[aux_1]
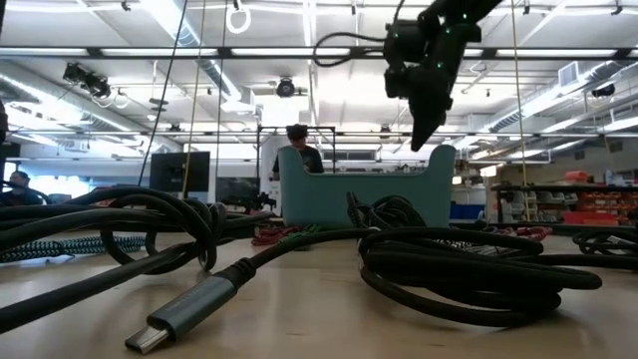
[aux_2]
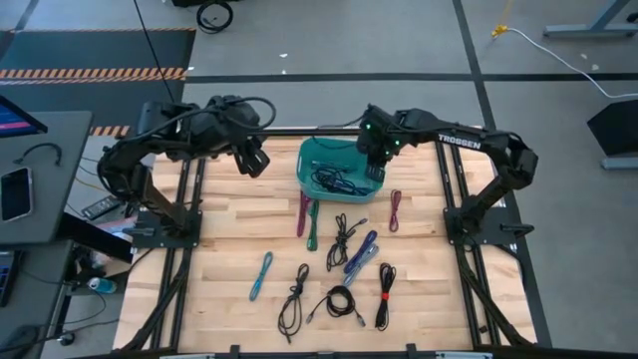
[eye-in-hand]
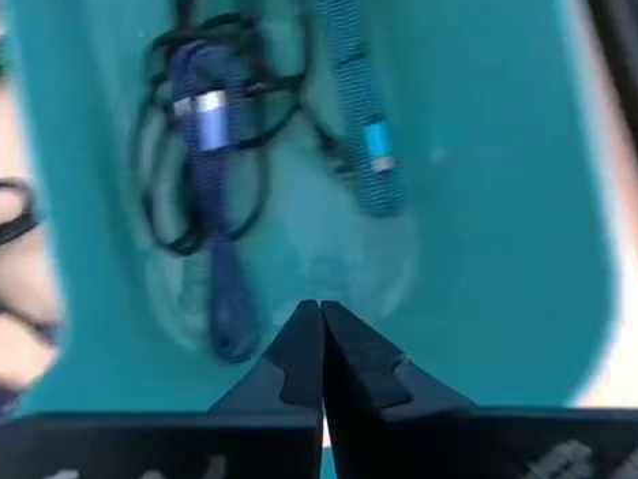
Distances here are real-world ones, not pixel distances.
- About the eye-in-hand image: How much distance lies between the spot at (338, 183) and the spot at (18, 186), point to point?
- Around 177 mm.
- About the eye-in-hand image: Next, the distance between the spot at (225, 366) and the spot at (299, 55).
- About 174 mm apart.
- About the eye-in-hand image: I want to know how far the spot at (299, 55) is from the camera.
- Approximately 243 mm.
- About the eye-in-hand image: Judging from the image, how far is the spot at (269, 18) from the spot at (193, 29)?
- It comes to 42 mm.
